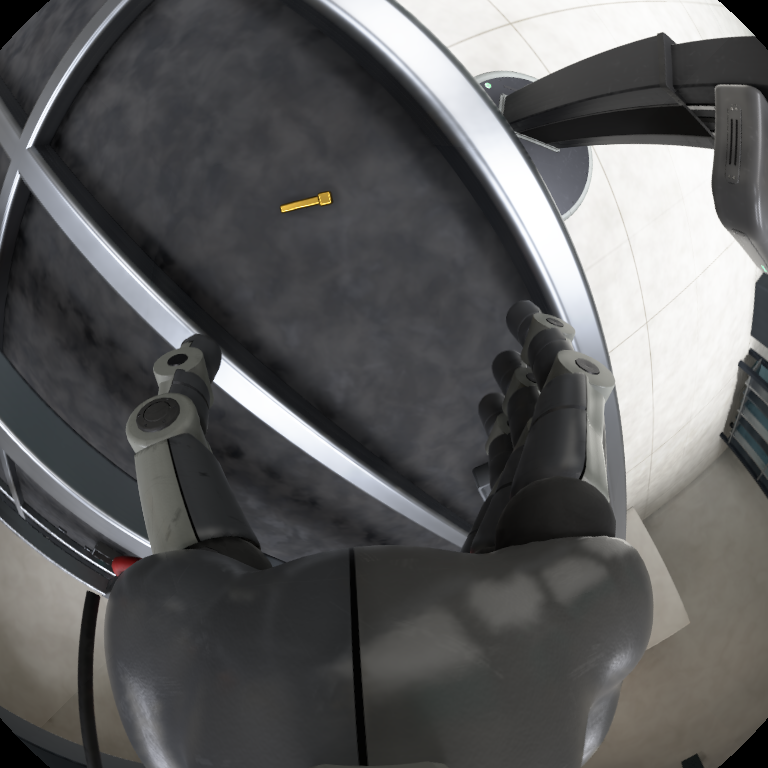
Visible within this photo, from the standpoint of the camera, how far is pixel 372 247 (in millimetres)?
302

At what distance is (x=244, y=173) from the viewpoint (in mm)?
241

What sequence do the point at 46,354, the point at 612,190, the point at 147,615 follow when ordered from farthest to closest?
1. the point at 612,190
2. the point at 46,354
3. the point at 147,615

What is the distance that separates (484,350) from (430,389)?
0.090 m

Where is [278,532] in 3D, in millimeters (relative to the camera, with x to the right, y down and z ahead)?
(-241, 339, 616)

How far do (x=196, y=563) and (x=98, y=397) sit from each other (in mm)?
583

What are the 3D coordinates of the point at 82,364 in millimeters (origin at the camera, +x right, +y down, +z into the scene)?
(-506, -33, 336)

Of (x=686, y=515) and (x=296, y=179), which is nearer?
(x=296, y=179)

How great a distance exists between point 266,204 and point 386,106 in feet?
0.523

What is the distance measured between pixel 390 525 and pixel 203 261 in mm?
594

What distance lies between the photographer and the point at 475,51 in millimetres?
651

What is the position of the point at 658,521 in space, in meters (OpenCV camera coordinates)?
(4.513, 2.261, 3.237)

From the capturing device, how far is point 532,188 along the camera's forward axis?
0.210 metres

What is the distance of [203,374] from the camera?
12.3cm

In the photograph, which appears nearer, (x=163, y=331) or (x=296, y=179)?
(x=296, y=179)

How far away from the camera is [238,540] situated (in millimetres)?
64

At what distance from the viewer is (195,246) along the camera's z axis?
27.7cm

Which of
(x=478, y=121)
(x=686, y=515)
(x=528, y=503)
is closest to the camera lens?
(x=528, y=503)

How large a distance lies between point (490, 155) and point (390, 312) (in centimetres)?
20.3

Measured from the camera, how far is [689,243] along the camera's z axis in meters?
1.082

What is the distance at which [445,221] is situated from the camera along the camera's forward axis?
29.0 cm

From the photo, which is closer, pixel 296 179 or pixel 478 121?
pixel 478 121

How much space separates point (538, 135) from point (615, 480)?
0.974 m
